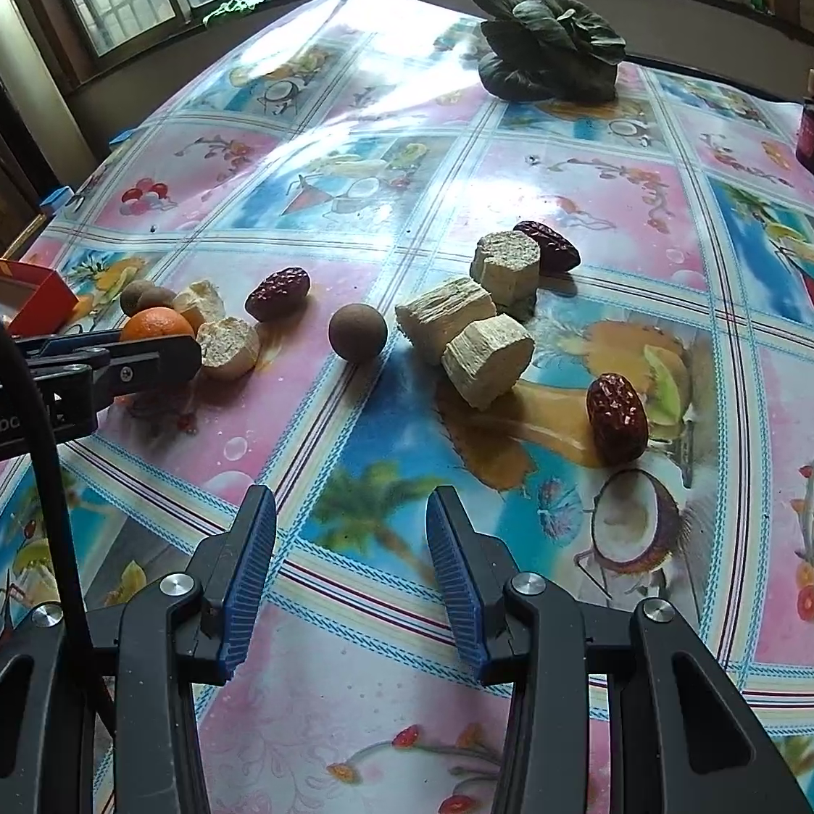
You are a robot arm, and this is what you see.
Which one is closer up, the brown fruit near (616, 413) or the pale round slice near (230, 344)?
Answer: The brown fruit, I think.
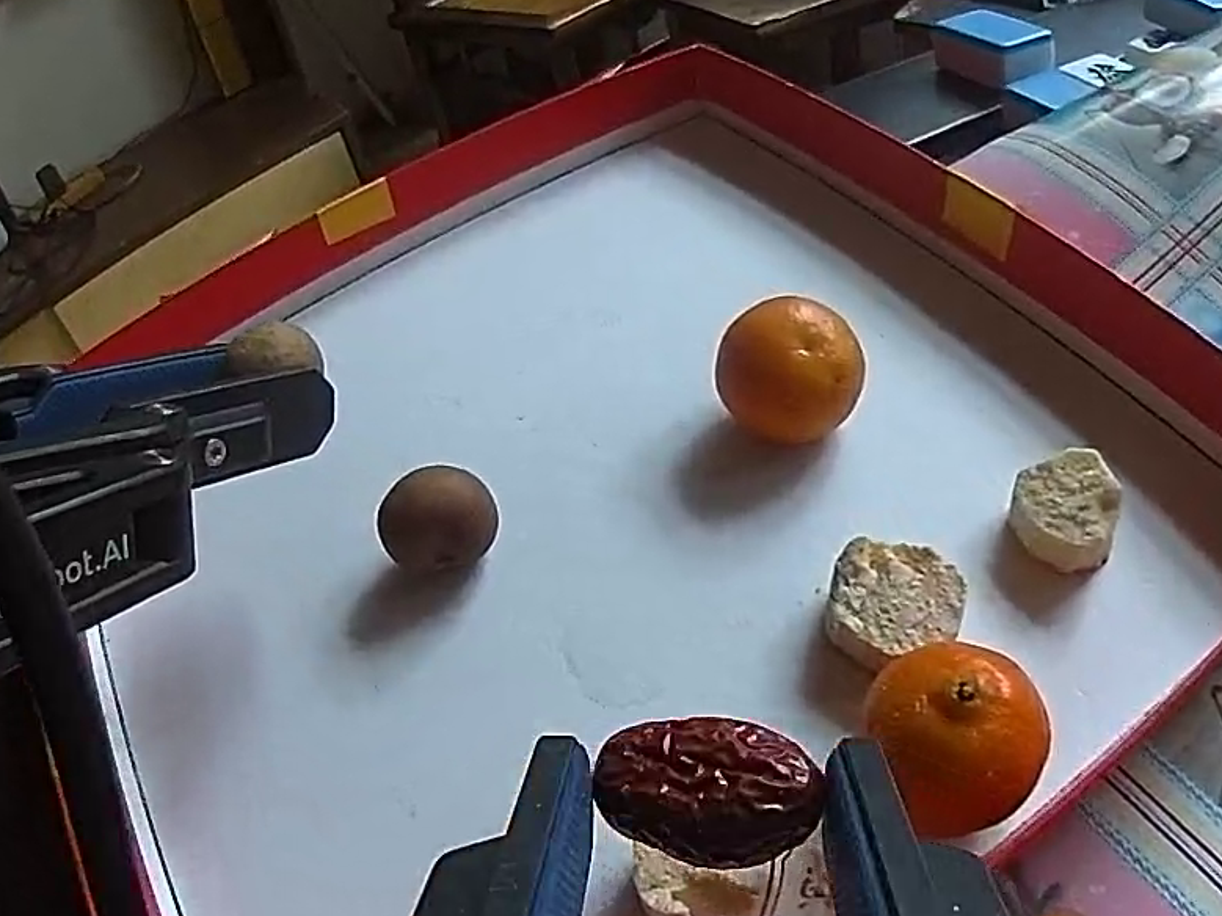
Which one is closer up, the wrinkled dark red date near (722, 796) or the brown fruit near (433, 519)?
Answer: The wrinkled dark red date, I think.
